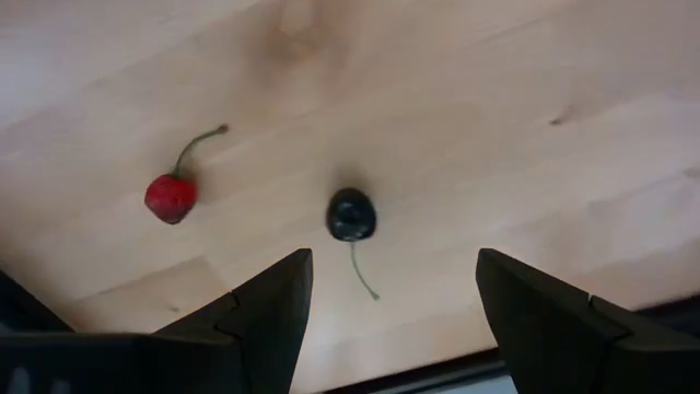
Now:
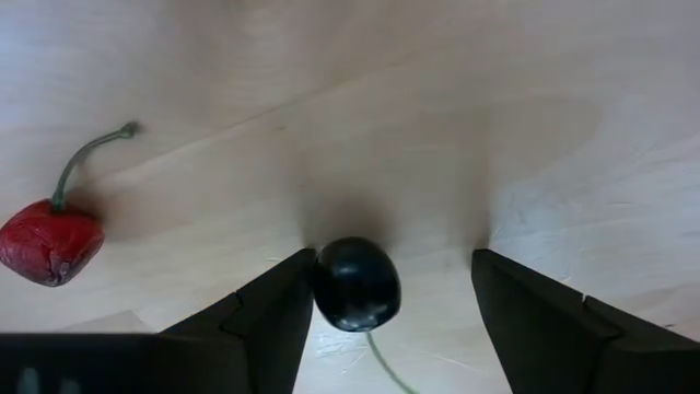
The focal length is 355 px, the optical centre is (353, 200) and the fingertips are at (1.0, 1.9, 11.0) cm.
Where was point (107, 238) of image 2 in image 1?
[200, 198]
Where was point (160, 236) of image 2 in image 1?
[231, 196]
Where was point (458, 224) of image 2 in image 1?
[405, 180]
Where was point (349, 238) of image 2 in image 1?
[346, 190]
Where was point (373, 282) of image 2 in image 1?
[358, 210]
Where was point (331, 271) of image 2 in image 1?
[336, 208]
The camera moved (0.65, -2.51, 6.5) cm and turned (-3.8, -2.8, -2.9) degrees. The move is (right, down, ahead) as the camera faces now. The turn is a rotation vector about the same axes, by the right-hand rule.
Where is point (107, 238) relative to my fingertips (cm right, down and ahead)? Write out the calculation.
Same point in image 1: (200, 198)
Lens distortion: small
With the camera's turn undone = (200, 198) rotated by (3.8, 2.8, 2.9) degrees = (221, 167)
Shift in x = 221 - 107 = 114 px
Pixels from centre = 221 - 353 = -132 px
Depth = (focal length * move right - pixels from centre * move ahead) / shift = (355 * 0.65 - (-132) * 6.5) / 114 = (230.75 - (-858)) / 114 = 1088.75 / 114 = 9.6 cm
Right of the camera = (x - centre x) * depth / focal length = (107 - 353) * 9.6 / 355 = -6.7 cm
Down from the camera = (y - centre y) * depth / focal length = (238 - 200) * 9.6 / 355 = 1.0 cm
From the fingertips = (right, down, depth) - fingertips = (-6.7, 1.0, 9.6) - (1.0, 1.9, 11.0) = (-7.7, -0.9, -1.4) cm
Would closing now pinch that exact spot? no
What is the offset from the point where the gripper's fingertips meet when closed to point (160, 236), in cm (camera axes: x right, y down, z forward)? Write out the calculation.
Same point in image 1: (231, 196)
Lens distortion: small
With the camera's turn undone = (231, 196) rotated by (3.8, 2.8, 2.9) degrees = (251, 167)
Shift in x = 251 - 160 = 91 px
Pixels from centre = 251 - 353 = -102 px
Depth = (focal length * move right - pixels from centre * move ahead) / shift = (355 * 0.65 - (-102) * 6.5) / 91 = (230.75 - (-663)) / 91 = 893.75 / 91 = 9.8 cm
Right of the camera = (x - centre x) * depth / focal length = (160 - 353) * 9.8 / 355 = -5.3 cm
Down from the camera = (y - centre y) * depth / focal length = (236 - 200) * 9.8 / 355 = 1.0 cm
From the fingertips = (right, down, depth) - fingertips = (-5.3, 1.0, 9.8) - (1.0, 1.9, 11.0) = (-6.3, -0.9, -1.2) cm
Would closing now pinch that exact spot? no
